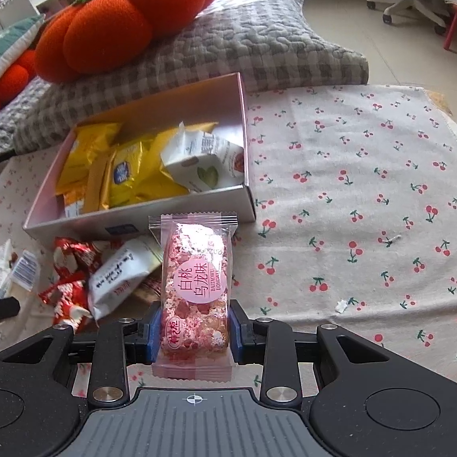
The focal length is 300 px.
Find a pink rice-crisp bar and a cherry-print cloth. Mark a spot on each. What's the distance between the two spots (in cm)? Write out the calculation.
Pink rice-crisp bar: pixel (195, 256), depth ≈ 13.7 cm
Cherry-print cloth: pixel (381, 231), depth ≈ 20.9 cm
Gap across the image ≈ 15.2 cm
Depth gap = 20.9 - 13.7 = 7.2 cm
Total distance = √(gap across the image² + depth gap²) = √(15.2² + 7.2²) = 16.8 cm
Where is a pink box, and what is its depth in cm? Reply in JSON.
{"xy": [218, 98], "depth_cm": 34.8}
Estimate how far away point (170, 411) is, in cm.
5.2
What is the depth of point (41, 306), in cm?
28.8
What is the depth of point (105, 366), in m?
0.07
